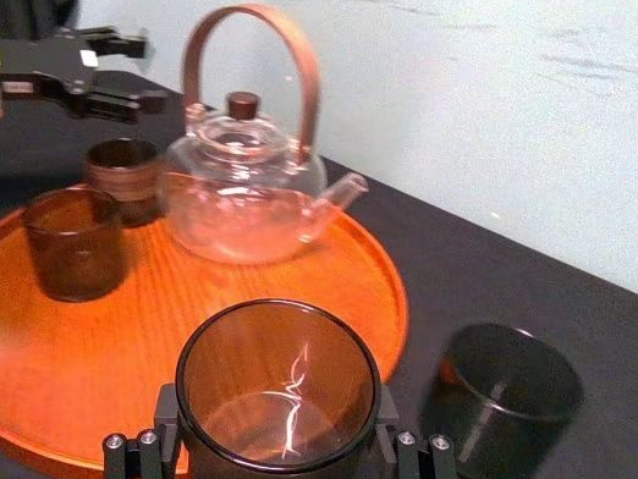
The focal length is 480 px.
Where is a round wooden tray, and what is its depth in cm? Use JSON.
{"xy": [51, 375], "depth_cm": 28.8}
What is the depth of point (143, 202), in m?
0.417
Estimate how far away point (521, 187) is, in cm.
44.8
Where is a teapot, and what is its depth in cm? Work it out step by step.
Position in the image: (245, 198)
Edge pixels: (195, 29), (288, 257)
Apparent span = sqrt((288 - 195)^2 + (257 - 29)^2) = 246 px
True span: about 19.0 cm
Distance = focal length * true span / apparent span = 480 * 19.0 / 246 = 37.1 cm
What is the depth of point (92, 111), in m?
0.378
